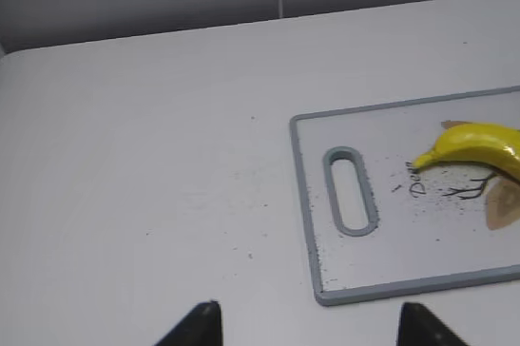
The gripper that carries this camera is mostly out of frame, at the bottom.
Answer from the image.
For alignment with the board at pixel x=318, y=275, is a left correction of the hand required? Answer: No
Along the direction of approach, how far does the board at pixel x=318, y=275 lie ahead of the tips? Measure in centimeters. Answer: I'd say 24.5 cm.
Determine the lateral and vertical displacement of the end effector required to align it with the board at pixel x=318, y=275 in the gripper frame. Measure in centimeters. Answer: Move the gripper 1.1 cm to the right and 11.1 cm down.
